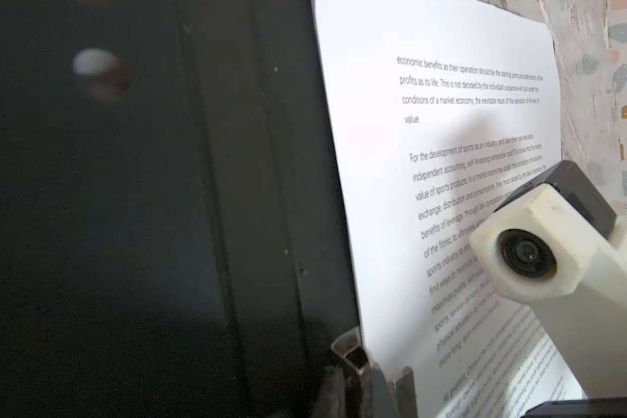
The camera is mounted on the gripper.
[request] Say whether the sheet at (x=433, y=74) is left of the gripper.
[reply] No
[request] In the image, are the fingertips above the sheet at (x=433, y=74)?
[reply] No
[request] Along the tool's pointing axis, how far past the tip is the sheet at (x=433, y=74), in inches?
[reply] 3.3
